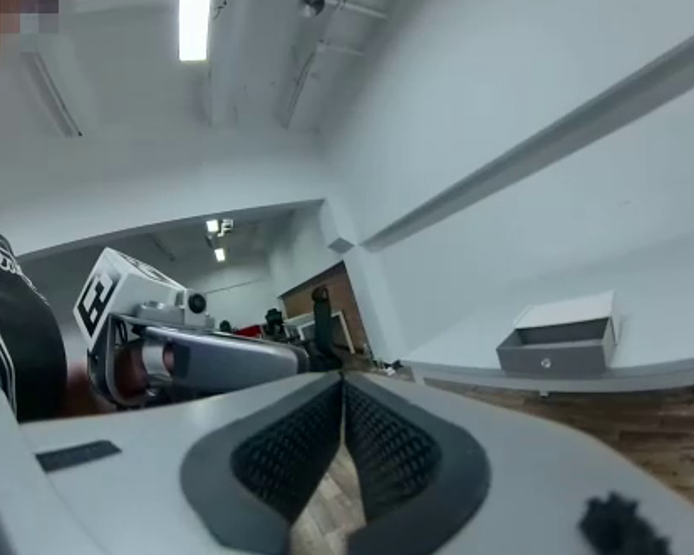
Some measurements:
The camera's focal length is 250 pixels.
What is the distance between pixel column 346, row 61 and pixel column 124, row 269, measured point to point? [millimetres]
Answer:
2580 millimetres.
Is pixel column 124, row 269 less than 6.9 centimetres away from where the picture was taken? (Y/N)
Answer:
N.
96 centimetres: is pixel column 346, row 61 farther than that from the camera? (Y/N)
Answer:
Y.
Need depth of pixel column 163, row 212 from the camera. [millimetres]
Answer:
1922 millimetres.
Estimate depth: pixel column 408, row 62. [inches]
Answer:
55.1 inches.
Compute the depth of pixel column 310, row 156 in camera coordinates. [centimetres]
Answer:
259.8 centimetres.
